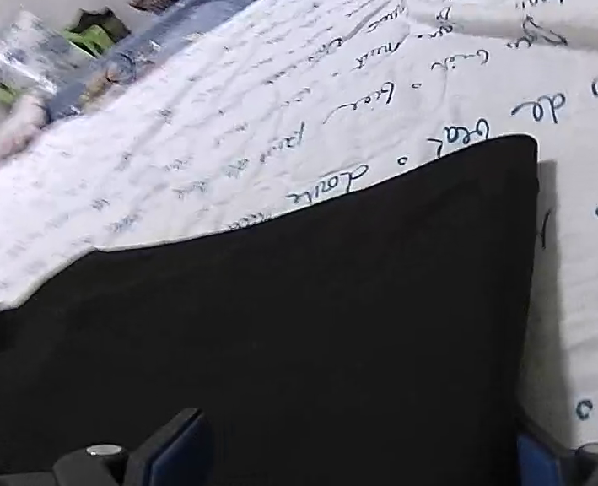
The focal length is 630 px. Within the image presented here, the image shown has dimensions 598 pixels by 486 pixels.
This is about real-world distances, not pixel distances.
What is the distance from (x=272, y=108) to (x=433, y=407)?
32.9 cm

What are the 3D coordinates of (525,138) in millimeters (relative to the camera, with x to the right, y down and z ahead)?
(77, -37, 204)

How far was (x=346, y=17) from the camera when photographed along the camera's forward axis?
19.74 inches

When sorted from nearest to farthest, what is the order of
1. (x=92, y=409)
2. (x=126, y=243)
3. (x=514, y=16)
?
(x=92, y=409) < (x=514, y=16) < (x=126, y=243)

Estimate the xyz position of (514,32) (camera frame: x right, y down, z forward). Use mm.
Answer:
(104, -105, 284)

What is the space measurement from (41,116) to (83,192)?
1.363 meters

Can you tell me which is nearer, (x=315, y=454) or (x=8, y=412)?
(x=315, y=454)

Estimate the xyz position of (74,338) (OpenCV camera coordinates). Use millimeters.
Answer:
(-105, 43, 276)

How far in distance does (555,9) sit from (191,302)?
0.216 metres

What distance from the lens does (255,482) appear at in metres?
0.145

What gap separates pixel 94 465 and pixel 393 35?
35.6 centimetres

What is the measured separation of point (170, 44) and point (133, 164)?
907 millimetres

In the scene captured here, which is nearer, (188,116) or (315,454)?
(315,454)

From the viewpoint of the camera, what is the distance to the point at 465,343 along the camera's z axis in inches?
5.54

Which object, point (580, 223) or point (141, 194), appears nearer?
point (580, 223)

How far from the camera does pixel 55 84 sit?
2.766 meters

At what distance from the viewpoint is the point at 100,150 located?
2.299 ft

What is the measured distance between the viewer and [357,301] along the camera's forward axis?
0.176 meters

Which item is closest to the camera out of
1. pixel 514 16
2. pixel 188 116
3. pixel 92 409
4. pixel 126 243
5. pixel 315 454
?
pixel 315 454

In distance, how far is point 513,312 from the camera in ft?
0.473

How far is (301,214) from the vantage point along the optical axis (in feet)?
0.776

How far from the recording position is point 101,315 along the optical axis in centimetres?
27.5

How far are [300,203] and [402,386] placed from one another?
0.167 metres
